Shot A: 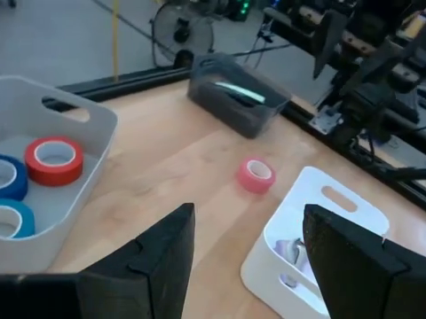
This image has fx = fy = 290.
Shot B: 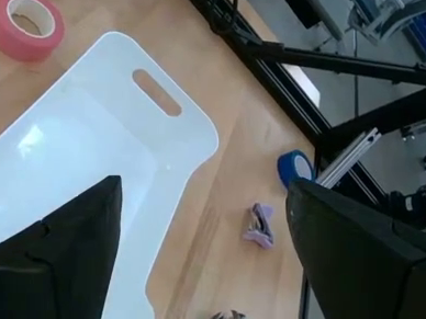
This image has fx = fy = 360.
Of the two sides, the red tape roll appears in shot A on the left.
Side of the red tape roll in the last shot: left.
